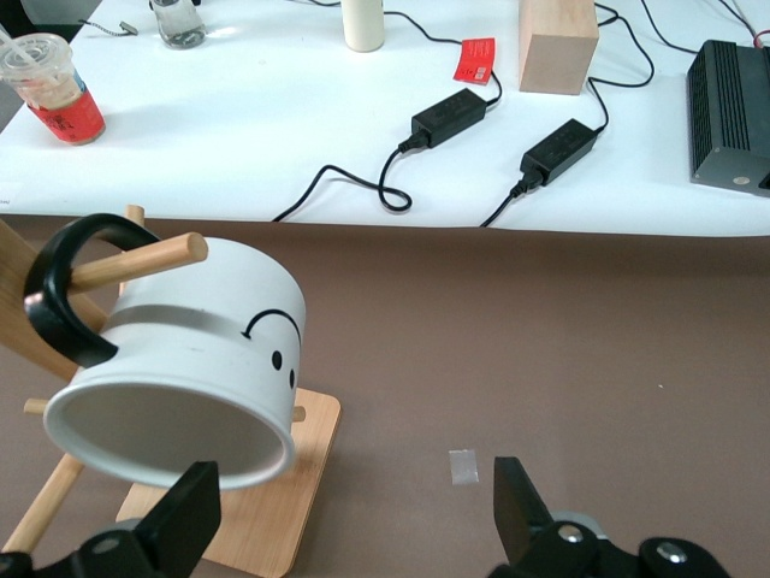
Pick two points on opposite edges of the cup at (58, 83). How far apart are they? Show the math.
Actual size ≈ 8.0 cm
Edge pixels: (31, 109), (74, 69)
Size in pixels = √((74 − 31)² + (109 − 69)²) = 59 px
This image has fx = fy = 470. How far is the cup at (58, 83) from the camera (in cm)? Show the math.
Depth = focal length × actual size ÷ size in pixels = 470 × 8.0 ÷ 59 = 63.7 cm
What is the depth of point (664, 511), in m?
0.408
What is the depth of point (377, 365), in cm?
48.7
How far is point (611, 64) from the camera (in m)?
0.765
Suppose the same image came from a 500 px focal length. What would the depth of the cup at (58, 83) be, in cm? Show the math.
Depth = focal length × actual size ÷ size in pixels = 500 × 8.0 ÷ 59 = 67.8 cm
